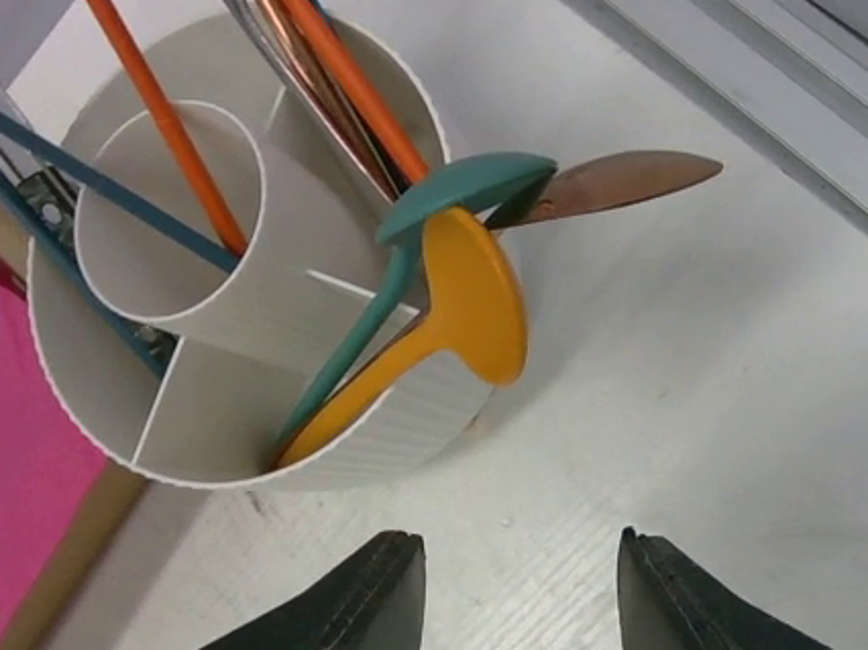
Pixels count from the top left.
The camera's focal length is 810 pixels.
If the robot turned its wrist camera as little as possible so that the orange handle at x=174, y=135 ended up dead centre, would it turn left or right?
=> left
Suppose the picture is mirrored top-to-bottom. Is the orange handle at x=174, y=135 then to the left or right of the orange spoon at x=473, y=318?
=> left
